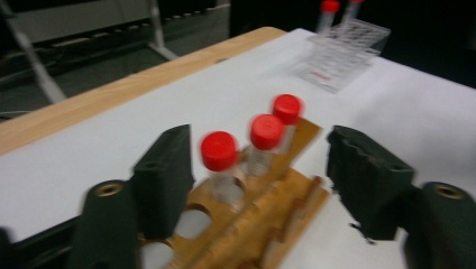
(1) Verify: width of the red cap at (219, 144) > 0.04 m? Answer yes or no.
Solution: No.
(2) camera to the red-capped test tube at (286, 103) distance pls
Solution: About 0.160 m.
